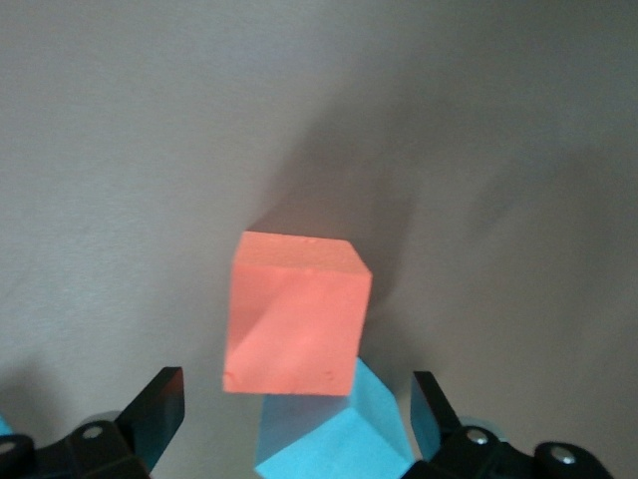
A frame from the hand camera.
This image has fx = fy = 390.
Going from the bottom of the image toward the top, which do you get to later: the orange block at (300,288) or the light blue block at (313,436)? the orange block
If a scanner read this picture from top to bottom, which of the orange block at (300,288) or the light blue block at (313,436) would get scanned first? the orange block
